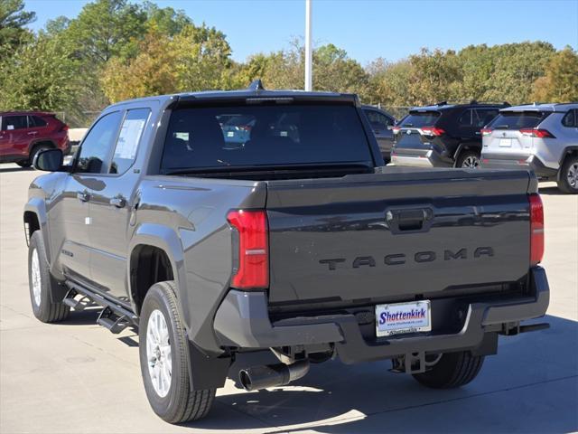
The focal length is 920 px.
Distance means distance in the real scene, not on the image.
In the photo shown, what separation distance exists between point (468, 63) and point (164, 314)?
251 ft

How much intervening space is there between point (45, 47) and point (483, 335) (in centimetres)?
4466

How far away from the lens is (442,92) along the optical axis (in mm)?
52938

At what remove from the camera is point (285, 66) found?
49.7 metres

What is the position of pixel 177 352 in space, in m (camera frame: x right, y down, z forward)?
(-0.62, 0.76, 5.17)

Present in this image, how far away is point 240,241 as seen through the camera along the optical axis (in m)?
4.55

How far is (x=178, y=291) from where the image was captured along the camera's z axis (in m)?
5.16

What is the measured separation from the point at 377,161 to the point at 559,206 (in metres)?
11.3

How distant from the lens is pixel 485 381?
6.41 m

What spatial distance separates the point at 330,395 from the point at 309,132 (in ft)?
5.93

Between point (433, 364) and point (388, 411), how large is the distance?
21.3 inches

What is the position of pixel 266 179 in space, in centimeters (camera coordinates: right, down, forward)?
(-15, -26, 633)

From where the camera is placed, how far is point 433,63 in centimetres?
5350

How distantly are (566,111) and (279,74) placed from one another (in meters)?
32.6

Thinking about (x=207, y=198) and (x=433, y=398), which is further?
(x=433, y=398)

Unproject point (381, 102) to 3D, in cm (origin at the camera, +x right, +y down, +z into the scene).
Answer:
(562, -693, 5603)

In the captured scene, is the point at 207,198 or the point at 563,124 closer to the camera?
the point at 207,198

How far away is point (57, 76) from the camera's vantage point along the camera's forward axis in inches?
1772

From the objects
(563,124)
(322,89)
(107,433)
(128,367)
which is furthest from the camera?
(322,89)

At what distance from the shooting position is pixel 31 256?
8531mm

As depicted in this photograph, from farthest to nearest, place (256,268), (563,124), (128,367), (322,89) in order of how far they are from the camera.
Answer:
(322,89) > (563,124) > (128,367) > (256,268)

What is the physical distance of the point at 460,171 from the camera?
5.09 m
